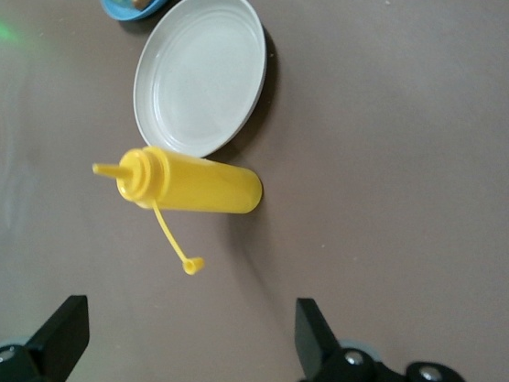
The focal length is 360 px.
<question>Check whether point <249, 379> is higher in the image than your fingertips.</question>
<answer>No.</answer>
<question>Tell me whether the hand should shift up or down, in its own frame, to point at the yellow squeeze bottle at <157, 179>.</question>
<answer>Up.</answer>
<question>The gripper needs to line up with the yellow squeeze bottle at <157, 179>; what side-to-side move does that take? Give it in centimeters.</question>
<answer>Left 3.1 cm.</answer>
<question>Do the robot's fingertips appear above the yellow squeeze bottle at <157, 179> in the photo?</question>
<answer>No.</answer>
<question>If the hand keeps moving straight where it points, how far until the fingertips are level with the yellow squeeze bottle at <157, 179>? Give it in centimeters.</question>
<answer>Approximately 9.4 cm.</answer>
